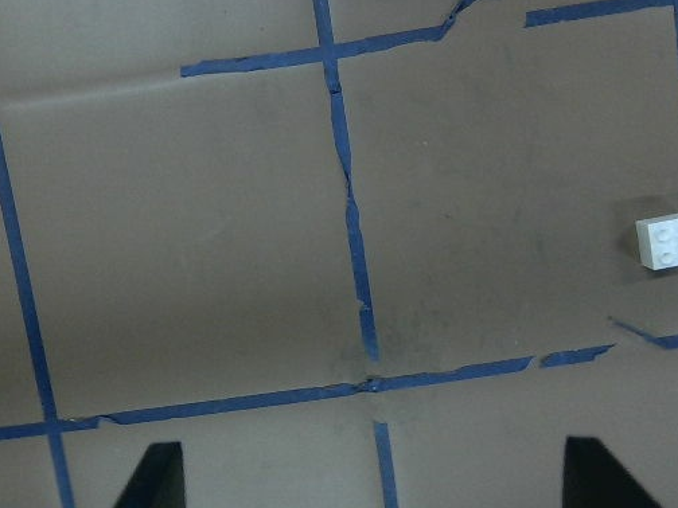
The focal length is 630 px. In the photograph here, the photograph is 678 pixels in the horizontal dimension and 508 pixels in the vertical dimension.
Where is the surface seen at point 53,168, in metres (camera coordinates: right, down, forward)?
(-0.200, -0.060, 0.432)

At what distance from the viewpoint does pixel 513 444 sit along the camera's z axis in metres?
0.466

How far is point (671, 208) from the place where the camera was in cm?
44.0

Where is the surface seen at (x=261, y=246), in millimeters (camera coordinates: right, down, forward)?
(-55, -5, 442)

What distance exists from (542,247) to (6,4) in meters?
0.407

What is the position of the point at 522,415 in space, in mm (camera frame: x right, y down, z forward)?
(133, 117, 462)

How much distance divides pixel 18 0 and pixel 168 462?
0.398 m

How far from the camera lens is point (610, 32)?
421mm

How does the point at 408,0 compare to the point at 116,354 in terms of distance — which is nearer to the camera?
the point at 408,0

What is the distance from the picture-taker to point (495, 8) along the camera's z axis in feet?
1.372

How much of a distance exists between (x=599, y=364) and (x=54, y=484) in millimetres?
410

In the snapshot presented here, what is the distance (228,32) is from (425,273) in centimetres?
21.5

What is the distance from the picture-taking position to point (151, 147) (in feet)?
1.412

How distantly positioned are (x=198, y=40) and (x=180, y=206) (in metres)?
0.114

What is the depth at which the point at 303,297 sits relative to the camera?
448 millimetres

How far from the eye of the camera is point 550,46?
0.422 meters

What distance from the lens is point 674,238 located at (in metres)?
0.421

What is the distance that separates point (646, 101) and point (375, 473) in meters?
0.326

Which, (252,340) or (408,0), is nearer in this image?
(408,0)

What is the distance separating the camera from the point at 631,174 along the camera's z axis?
1.431 ft
